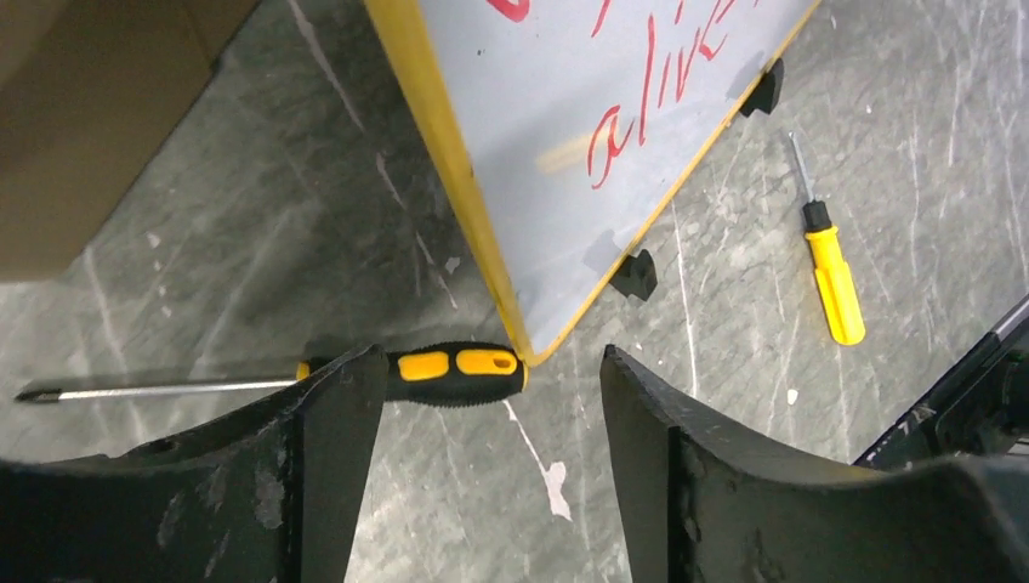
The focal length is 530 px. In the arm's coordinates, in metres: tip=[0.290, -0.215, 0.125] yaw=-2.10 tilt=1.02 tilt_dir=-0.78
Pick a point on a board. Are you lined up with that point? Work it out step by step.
Board: pixel (576, 96)
Spot straight below the gripper: (423, 348)
Offset right in the image: about 0.012 m
Offset up in the image: about 0.066 m
Image right, in the arm's axes = (cos(yaw), sin(yaw)) = (cos(-2.10), sin(-2.10)) = (-0.505, -0.863)
Image up, in the arm's axes = (-sin(yaw), cos(yaw)) = (0.863, -0.505)
Move = offset right * image right + offset up * image up = 0.012 * (-0.505, -0.863) + 0.066 * (0.863, -0.505) = (0.051, -0.044) m
Target = tip + move = (0.290, -0.215) + (0.051, -0.044) = (0.341, -0.259) m
Distance to move = sqrt(0.051^2 + (-0.044)^2) = 0.067 m
Lined up (within 0.02 m)? 0.067 >= 0.02, so no
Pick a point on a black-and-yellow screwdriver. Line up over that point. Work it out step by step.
Black-and-yellow screwdriver: pixel (834, 279)
Spot straight below the gripper: (423, 348)
Offset right in the image: about 0.270 m
Offset up in the image: about 0.046 m
Image right, in the arm's axes = (cos(yaw), sin(yaw)) = (cos(-2.10), sin(-2.10)) = (-0.505, -0.863)
Image up, in the arm's axes = (-sin(yaw), cos(yaw)) = (0.863, -0.505)
Move = offset right * image right + offset up * image up = 0.270 * (-0.505, -0.863) + 0.046 * (0.863, -0.505) = (-0.097, -0.256) m
Target = tip + move = (0.290, -0.215) + (-0.097, -0.256) = (0.193, -0.471) m
Distance to move = sqrt((-0.097)^2 + (-0.256)^2) = 0.274 m
Already lined up (within 0.02 m)? 0.274 >= 0.02, so no
